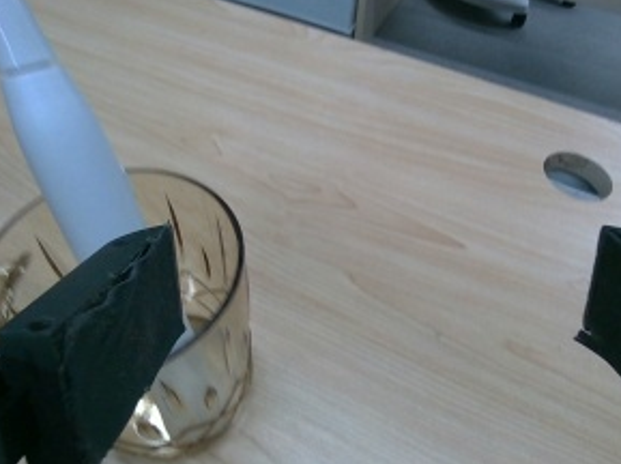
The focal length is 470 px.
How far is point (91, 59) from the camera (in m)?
0.37
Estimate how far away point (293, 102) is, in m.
0.36
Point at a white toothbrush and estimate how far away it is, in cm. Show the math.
Pixel: (59, 160)
Opposite edges: (9, 112), (70, 82)
Span in pixels = sqrt((70 - 9)^2 + (112 - 82)^2) = 68 px
Physical span: about 1.8 cm
Depth = focal length * physical span / span in pixels = 470 * 1.8 / 68 = 12.4 cm
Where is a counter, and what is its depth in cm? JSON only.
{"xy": [405, 237], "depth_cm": 28.5}
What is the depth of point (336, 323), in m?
0.24
